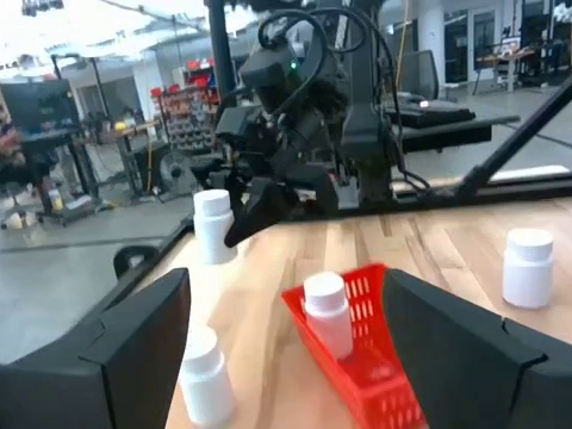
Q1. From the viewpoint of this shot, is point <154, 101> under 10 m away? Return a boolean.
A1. True

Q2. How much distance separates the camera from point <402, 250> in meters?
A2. Approx. 0.55 m.

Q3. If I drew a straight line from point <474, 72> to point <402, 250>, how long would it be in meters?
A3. Approx. 4.50 m.

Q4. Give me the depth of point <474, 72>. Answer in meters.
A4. Approx. 4.33 m.

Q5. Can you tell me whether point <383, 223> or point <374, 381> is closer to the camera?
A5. Point <374, 381>.

